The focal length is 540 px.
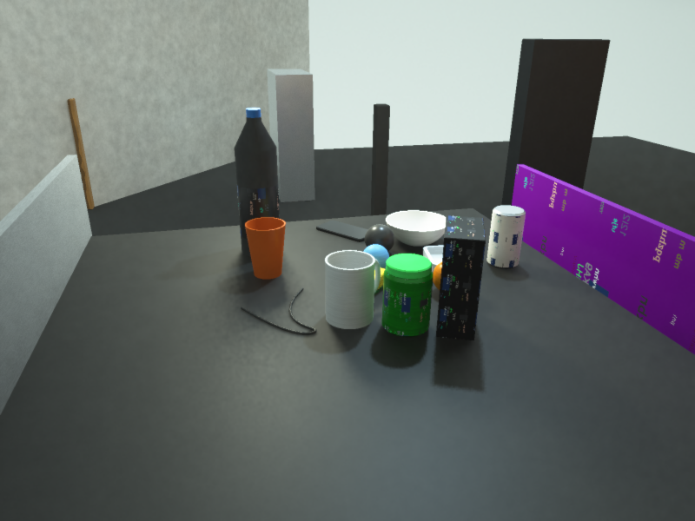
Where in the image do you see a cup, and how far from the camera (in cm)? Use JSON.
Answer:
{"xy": [266, 246], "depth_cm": 105.4}

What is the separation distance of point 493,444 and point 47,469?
522 mm

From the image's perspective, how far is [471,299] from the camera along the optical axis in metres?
0.854

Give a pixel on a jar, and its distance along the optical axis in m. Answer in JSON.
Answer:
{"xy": [407, 294], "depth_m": 0.853}

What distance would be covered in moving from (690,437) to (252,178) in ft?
2.822

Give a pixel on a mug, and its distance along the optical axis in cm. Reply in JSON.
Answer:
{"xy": [350, 288], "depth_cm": 88.3}

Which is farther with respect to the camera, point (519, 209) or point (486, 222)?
point (486, 222)

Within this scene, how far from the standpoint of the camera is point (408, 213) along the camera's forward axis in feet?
4.384

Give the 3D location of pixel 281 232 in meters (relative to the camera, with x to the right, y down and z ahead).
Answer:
(-0.129, -0.055, 1.059)

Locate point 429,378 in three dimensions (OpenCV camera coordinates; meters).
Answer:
(0.119, 0.170, 0.787)

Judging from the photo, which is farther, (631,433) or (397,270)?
(397,270)

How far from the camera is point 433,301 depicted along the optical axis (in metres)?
1.007

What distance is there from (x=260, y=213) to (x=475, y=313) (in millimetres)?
520

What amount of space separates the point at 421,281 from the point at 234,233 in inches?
24.87

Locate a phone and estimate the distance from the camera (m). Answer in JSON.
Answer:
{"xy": [343, 230], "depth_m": 1.332}

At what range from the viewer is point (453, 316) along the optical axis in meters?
0.872

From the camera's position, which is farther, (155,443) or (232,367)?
(232,367)

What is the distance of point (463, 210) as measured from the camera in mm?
1513

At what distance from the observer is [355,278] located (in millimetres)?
876

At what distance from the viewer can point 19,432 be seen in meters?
0.674

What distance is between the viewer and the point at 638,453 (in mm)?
650
